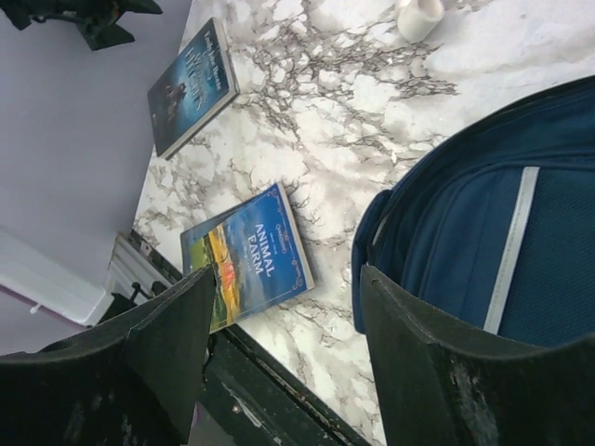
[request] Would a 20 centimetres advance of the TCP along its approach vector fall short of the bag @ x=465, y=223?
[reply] no
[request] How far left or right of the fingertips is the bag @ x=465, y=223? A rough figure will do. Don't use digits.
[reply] thirteen centimetres to the right
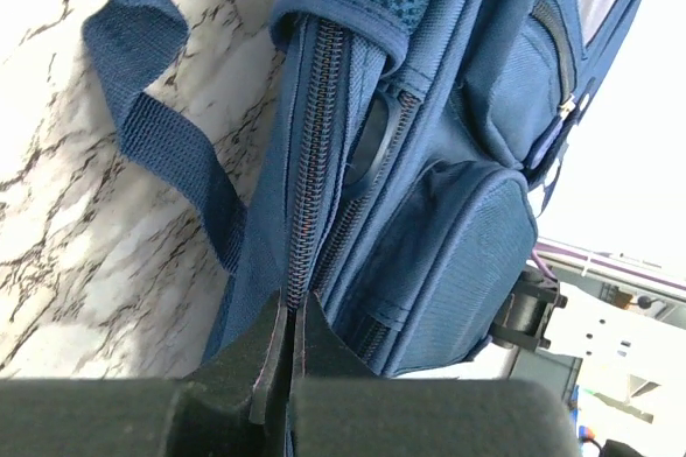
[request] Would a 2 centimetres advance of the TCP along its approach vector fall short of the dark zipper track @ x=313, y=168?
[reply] no
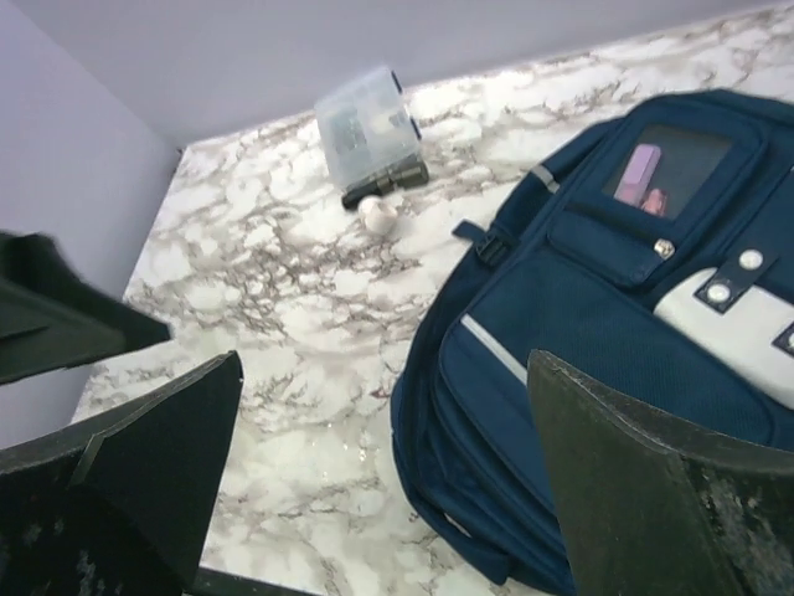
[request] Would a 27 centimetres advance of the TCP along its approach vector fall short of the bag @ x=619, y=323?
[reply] no
